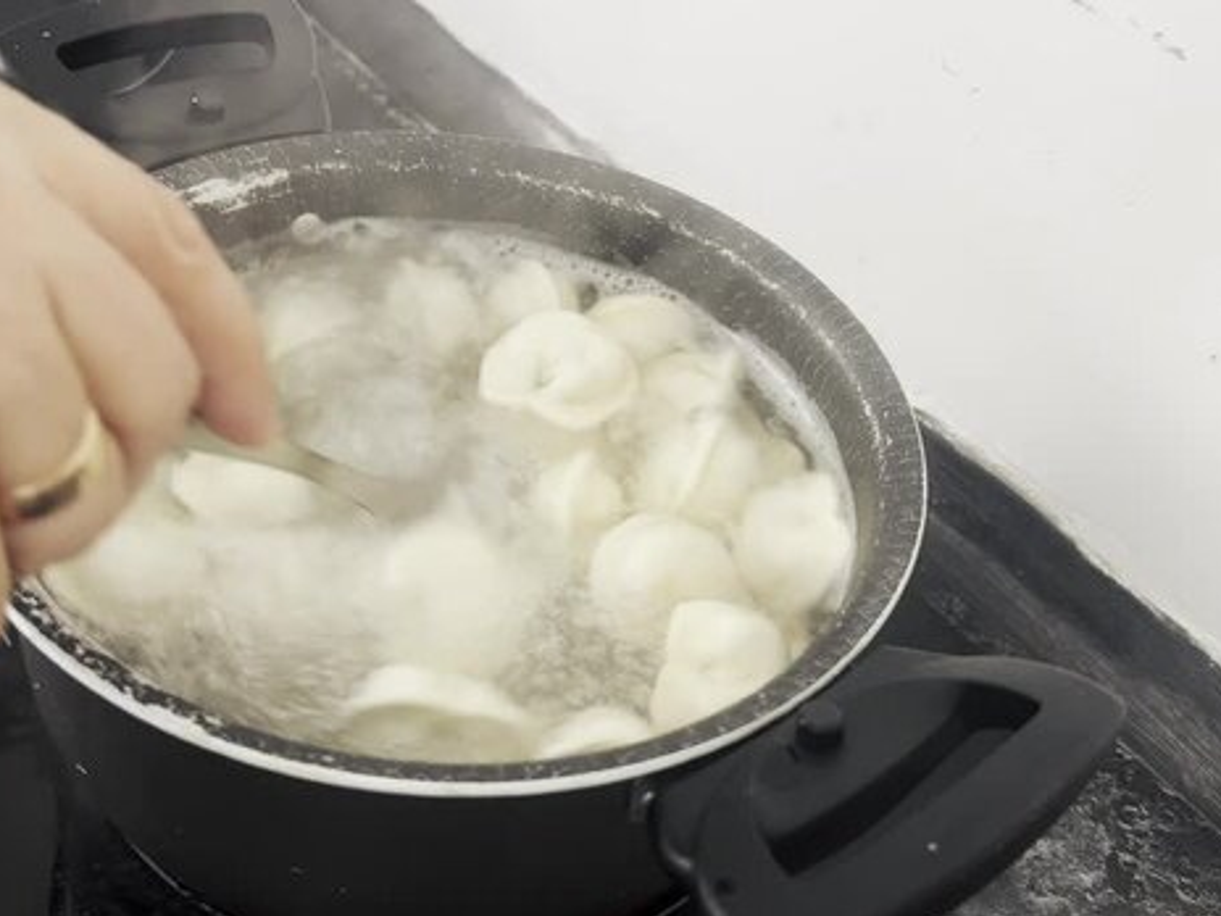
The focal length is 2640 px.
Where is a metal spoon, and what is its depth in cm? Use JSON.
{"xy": [319, 472], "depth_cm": 64.2}
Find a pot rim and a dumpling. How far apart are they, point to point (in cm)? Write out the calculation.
Pot rim: at (527, 772), depth: about 57.0 cm
Dumpling: at (435, 719), depth: about 62.1 cm
Difference in the image plane: about 2.5 cm
Depth difference = 62.1 - 57.0 = 5.1 cm
Straight-line distance = sqrt(difference in the image plane^2 + depth difference^2) = sqrt(2.5^2 + 5.1^2) = 5.7 cm
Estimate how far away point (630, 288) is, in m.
0.738
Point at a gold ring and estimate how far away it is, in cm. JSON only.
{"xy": [61, 477], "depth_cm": 48.3}
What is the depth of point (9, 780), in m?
0.717
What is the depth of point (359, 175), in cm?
72.1
